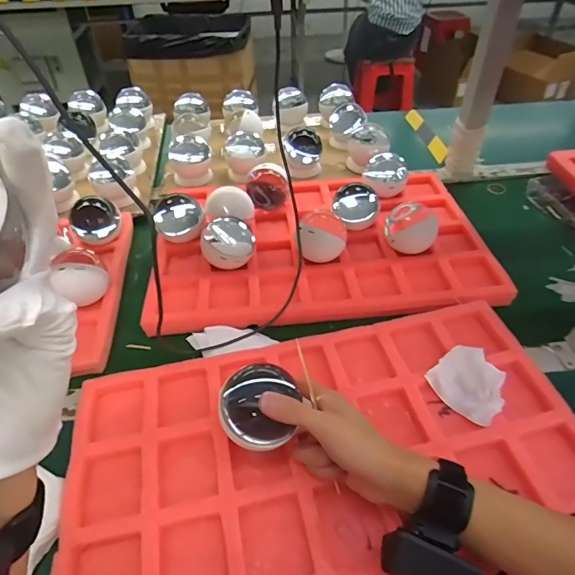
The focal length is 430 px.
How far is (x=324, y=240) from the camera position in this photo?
61.8 cm

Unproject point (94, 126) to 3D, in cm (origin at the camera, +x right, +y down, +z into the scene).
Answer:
(-40.6, -33.9, 90.8)

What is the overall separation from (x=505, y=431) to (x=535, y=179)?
57.1 cm

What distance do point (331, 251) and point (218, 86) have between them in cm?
185.2

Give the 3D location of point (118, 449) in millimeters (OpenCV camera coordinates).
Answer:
(-166, 160, 425)

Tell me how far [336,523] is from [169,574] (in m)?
0.14

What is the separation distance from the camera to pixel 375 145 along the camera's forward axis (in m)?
0.79

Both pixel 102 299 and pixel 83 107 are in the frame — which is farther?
pixel 83 107

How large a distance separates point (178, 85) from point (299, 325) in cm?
202.8

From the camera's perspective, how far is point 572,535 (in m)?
0.31

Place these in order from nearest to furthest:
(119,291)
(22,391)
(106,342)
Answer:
(22,391), (106,342), (119,291)

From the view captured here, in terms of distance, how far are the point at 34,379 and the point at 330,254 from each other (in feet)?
1.57

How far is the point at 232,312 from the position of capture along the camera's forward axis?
57.9cm

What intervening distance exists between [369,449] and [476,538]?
10.1 cm

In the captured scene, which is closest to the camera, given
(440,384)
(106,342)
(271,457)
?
(271,457)

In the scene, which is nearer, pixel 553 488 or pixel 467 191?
pixel 553 488

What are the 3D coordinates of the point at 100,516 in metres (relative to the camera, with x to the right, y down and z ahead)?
(-0.165, 0.202, 0.381)

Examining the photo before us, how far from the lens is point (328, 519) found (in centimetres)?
38.2

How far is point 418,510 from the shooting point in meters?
0.34

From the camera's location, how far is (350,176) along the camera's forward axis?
0.82 meters

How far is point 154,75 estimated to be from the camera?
7.075 feet

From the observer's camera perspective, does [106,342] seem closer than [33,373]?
No

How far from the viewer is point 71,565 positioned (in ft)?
1.17
